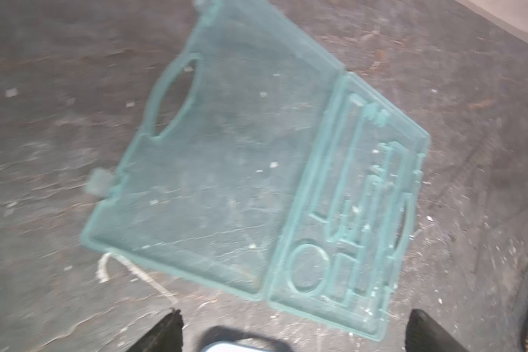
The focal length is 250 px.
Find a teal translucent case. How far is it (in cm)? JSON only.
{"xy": [264, 201], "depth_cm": 25.3}
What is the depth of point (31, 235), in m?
0.180
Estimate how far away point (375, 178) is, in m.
0.314
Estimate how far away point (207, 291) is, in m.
0.224
